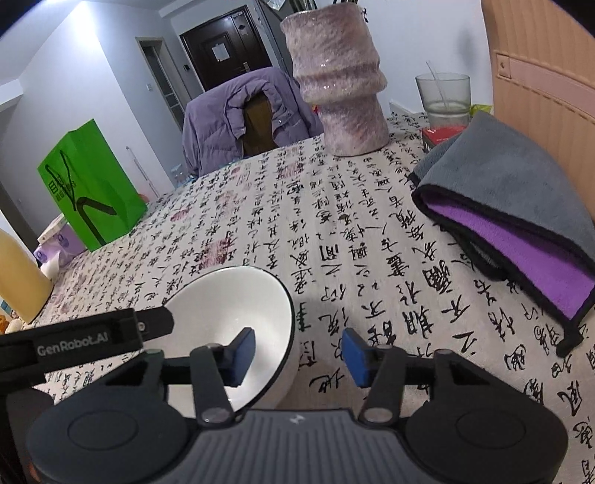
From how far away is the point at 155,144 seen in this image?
2.453 m

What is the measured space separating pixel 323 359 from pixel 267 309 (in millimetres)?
59

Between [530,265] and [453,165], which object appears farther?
[453,165]

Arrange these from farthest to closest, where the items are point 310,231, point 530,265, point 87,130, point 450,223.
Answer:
point 87,130, point 310,231, point 450,223, point 530,265

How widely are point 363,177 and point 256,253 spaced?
0.179 metres

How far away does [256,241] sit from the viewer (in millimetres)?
326

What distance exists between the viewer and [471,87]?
0.454 meters

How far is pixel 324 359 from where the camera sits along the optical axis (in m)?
0.191

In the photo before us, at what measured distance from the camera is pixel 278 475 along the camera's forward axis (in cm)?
3.9

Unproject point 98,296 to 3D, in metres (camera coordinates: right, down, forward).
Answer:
(-0.346, 0.048, 0.387)

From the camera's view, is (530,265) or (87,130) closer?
(530,265)

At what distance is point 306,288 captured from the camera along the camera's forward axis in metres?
0.247

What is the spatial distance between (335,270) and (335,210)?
0.099 metres

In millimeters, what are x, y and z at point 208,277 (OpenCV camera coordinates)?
(-64, 6, 191)

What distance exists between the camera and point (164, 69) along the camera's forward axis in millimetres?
2799

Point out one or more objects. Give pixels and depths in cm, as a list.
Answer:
- white bowl (238, 309): 18.4 cm

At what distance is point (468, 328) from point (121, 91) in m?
3.126

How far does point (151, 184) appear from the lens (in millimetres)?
2642
